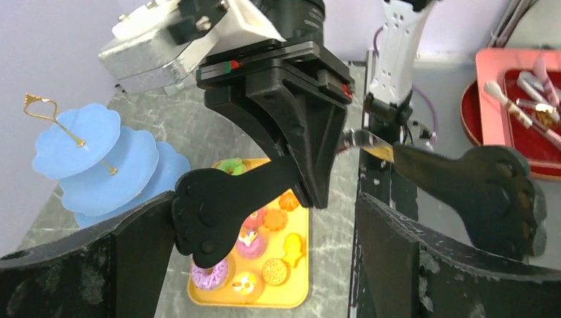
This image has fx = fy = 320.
| front-most of pixel x=240, y=148, pixel x=248, y=307 | Pixel x=248, y=307 |
| front-most of pixel x=145, y=62, pixel x=245, y=163 | Pixel x=145, y=62 |
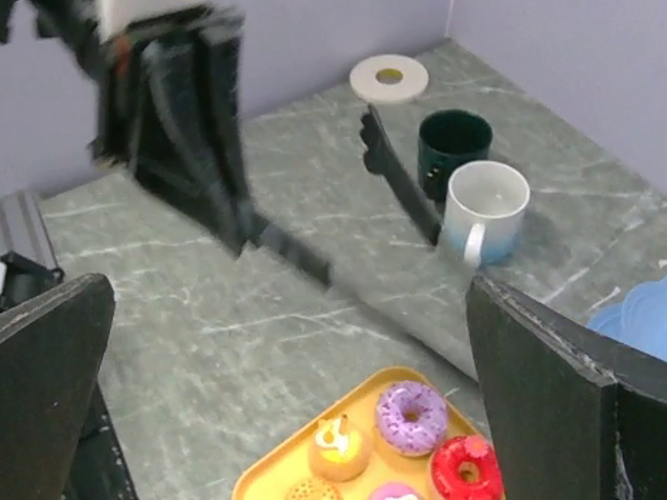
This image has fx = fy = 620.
| front-most of pixel x=517, y=473, pixel x=414, y=262 | Pixel x=517, y=473 |
| front-most of pixel x=513, y=473, pixel x=636, y=453 | Pixel x=636, y=453 |
